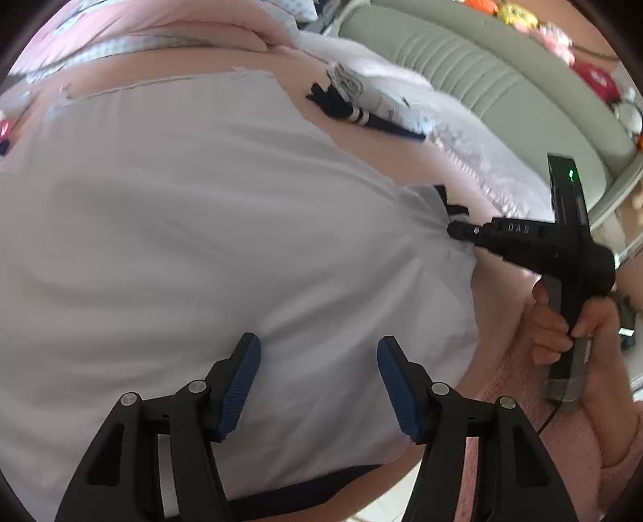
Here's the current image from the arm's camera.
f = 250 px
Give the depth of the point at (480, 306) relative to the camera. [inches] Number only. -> 8.0
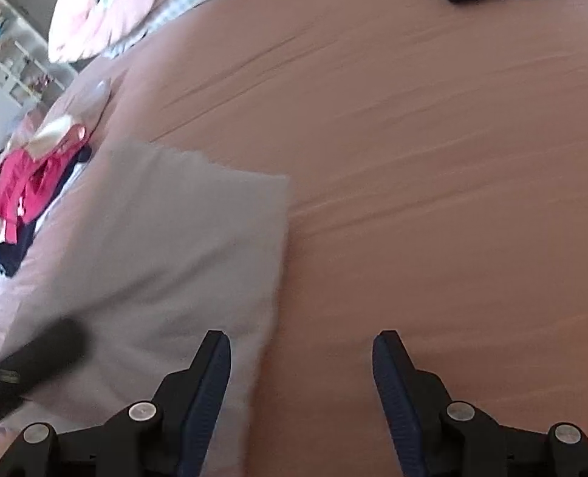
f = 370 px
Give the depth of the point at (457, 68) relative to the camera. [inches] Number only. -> 7.7
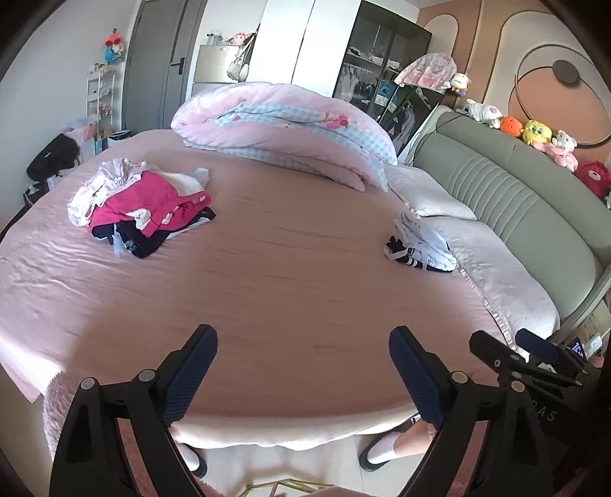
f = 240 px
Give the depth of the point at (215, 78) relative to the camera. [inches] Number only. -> 58.2
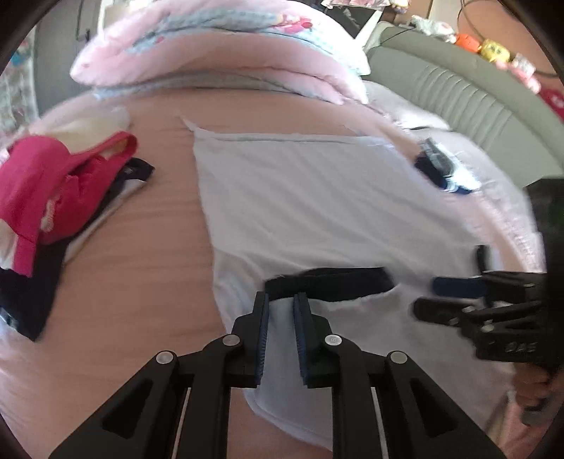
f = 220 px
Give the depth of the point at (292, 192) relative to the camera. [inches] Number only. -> 8.5
